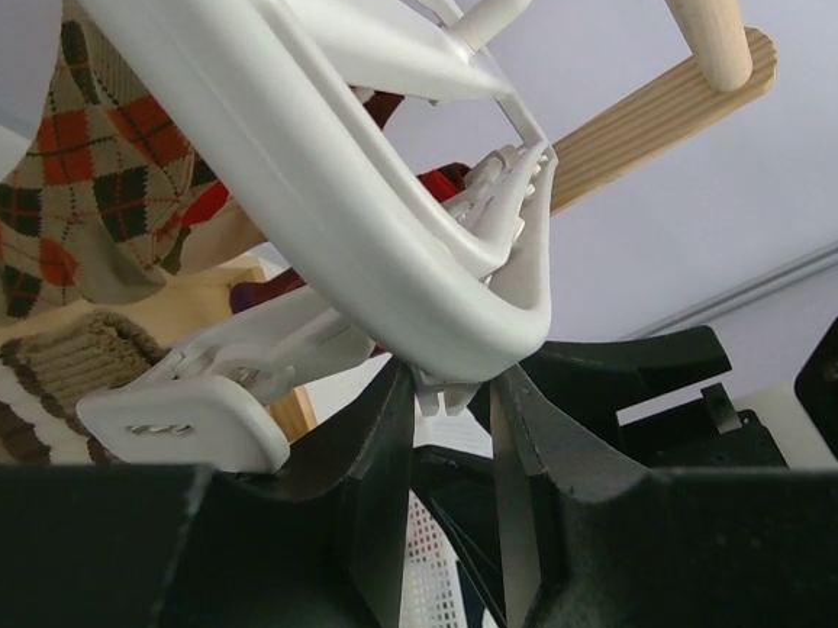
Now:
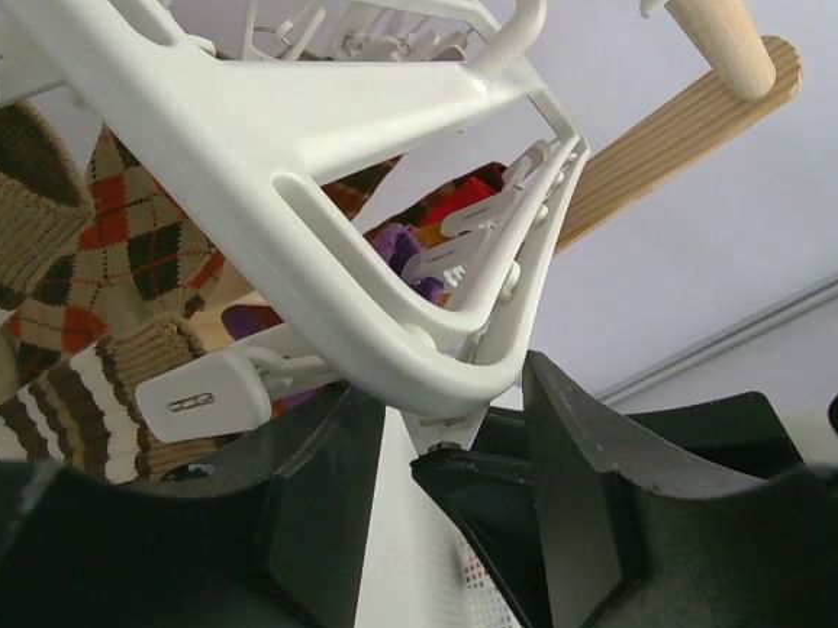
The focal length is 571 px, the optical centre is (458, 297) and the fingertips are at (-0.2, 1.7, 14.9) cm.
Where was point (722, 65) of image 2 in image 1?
[705, 53]
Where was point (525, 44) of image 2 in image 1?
[513, 14]
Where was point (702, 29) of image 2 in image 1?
[692, 14]
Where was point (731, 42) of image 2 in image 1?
[717, 29]
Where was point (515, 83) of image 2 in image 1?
[490, 71]
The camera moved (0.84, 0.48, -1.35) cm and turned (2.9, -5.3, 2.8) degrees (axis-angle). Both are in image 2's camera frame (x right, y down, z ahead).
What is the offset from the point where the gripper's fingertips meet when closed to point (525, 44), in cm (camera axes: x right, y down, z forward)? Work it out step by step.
In image 1: (513, 14)
Lens distortion: small
Corrected for the turn = (513, 14) rotated by (-2.9, 5.3, -2.8) degrees = (552, 42)
Disparity in x = 552 - 525 = 27 px
Pixels from centre = 552 - 458 = 94 px
Depth = (focal length * move right - pixels from centre * move ahead) / disparity = (571 * 0.84 - 94 * (-1.35)) / 27 = (479.64 - (-126.9)) / 27 = 606.54 / 27 = 22.5 cm
Right of the camera = (x - centre x) * depth / focal length = (525 - 458) * 22.5 / 571 = 2.6 cm
Down from the camera = (y - centre y) * depth / focal length = (44 - 297) * 22.5 / 571 = -10.0 cm
Offset = (right, down, depth) - fingertips = (2.6, -10.0, 22.5) - (-0.2, 1.7, 14.9) = (2.8, -11.7, 7.6) cm
Between the fingers? no
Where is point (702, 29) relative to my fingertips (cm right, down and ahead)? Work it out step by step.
In image 1: (692, 14)
Lens distortion: small
Corrected for the turn = (692, 14) rotated by (-2.9, 5.3, -2.8) degrees = (736, 26)
Disparity in x = 736 - 702 = 34 px
Pixels from centre = 736 - 458 = 278 px
Depth = (focal length * move right - pixels from centre * move ahead) / disparity = (571 * 0.84 - 278 * (-1.35)) / 34 = (479.64 - (-375.3)) / 34 = 854.94 / 34 = 25.1 cm
Right of the camera: about 10.9 cm
Down from the camera: about -11.9 cm
Offset = (right, down, depth) - fingertips = (10.9, -11.9, 25.1) - (-0.2, 1.7, 14.9) = (11.1, -13.6, 10.2) cm
Between the fingers? no
